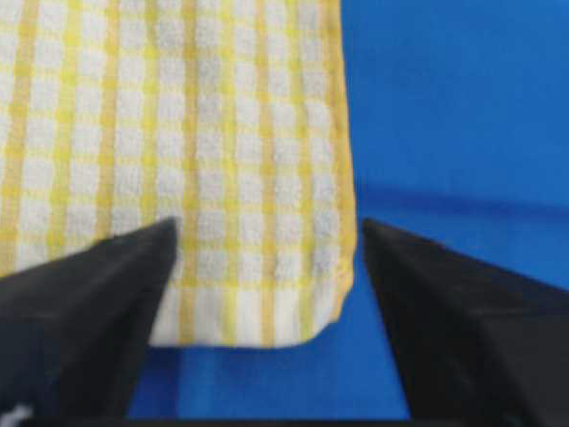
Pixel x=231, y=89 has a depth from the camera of 19 cm.
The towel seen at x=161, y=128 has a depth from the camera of 19 cm.
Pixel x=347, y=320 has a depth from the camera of 20 cm.
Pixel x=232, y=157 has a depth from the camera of 19 cm.
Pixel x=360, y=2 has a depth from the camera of 24 cm.
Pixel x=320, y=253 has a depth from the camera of 19 cm.
